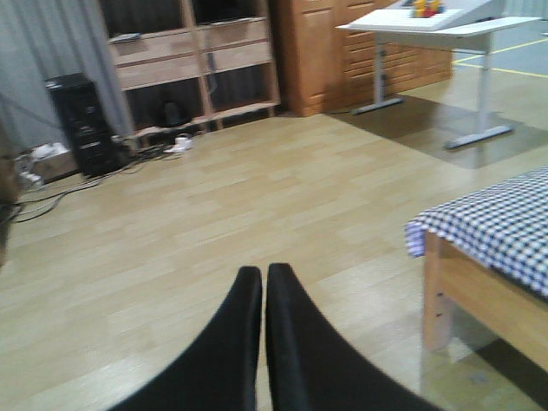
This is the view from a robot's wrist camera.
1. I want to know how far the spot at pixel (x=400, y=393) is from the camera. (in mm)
about 64 mm
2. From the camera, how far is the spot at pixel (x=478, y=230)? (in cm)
about 92.8 cm
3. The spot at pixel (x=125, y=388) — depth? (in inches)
about 49.4 in
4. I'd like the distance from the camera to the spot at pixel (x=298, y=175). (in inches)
about 95.6 in
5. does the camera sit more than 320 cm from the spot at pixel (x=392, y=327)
nope
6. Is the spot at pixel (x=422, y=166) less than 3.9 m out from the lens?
yep
